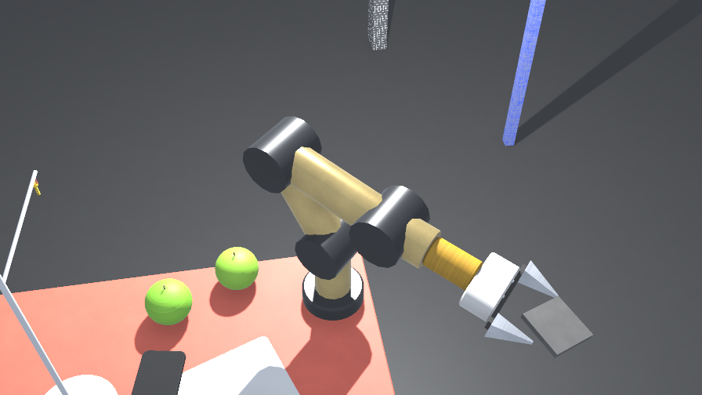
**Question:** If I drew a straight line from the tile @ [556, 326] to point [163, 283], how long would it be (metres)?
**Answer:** 0.65 m

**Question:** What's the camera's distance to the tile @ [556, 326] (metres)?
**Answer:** 0.93 m

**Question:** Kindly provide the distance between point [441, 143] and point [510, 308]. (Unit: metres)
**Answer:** 0.86 m

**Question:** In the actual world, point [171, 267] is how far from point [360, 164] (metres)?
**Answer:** 0.85 m

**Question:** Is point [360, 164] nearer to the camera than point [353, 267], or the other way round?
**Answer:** point [353, 267]

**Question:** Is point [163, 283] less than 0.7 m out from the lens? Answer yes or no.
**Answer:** no

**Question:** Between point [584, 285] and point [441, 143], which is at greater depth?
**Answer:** point [441, 143]

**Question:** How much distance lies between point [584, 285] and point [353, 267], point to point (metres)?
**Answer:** 1.30 m

